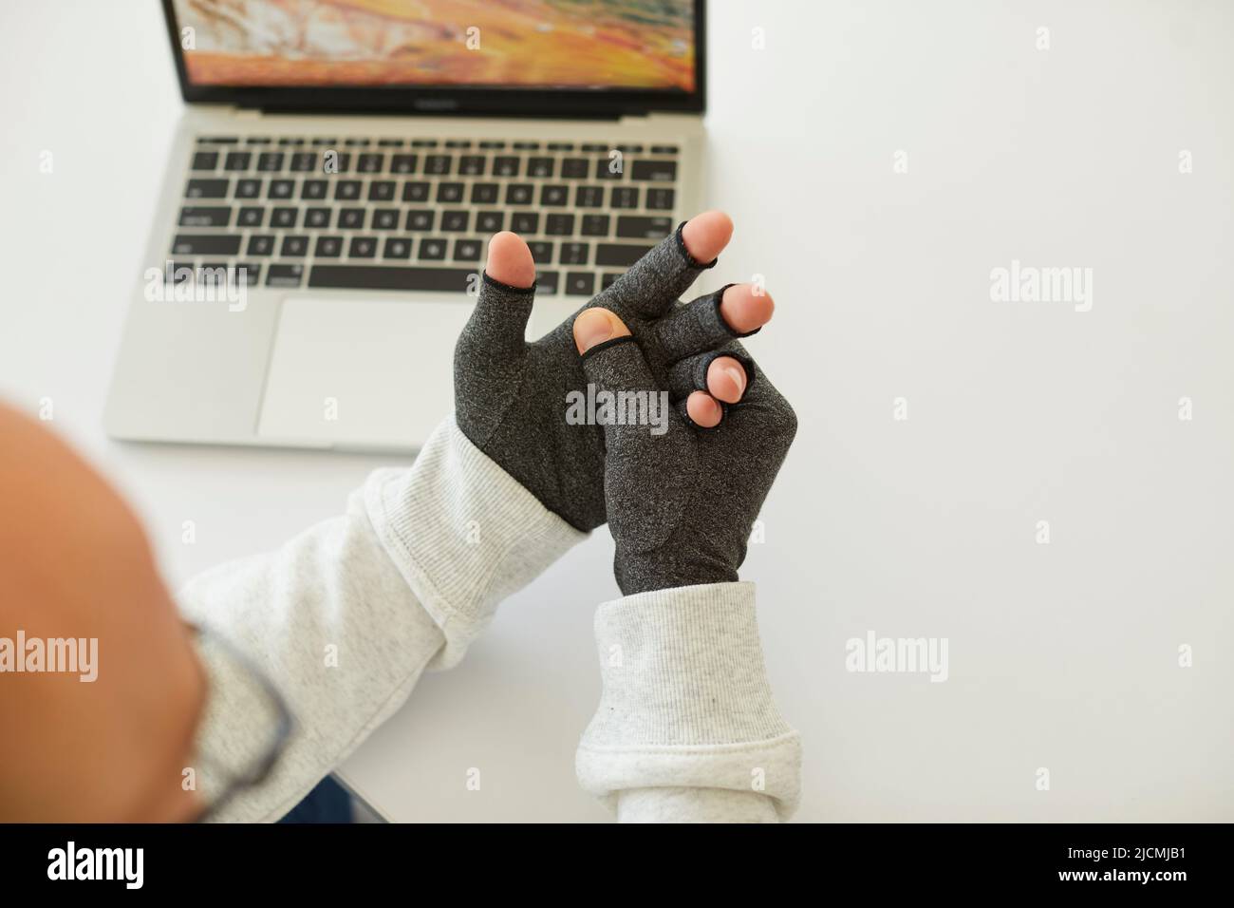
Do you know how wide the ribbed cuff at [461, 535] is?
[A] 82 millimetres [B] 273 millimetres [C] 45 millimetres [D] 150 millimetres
A
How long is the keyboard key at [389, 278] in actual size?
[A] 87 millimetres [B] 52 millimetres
A
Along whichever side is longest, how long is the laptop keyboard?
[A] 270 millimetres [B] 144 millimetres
A
